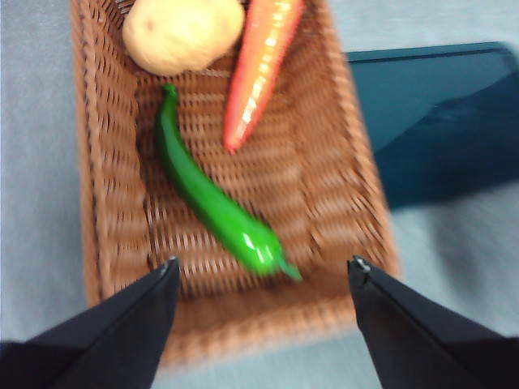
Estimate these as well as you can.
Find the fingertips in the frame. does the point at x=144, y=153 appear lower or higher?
higher
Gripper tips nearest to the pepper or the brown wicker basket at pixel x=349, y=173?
the pepper
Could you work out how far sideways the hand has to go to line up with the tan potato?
61 millimetres left
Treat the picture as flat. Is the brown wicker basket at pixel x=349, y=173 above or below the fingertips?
above
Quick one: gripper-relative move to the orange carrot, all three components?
5 millimetres left / 63 millimetres up / 199 millimetres forward
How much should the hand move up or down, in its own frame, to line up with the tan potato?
87 millimetres up
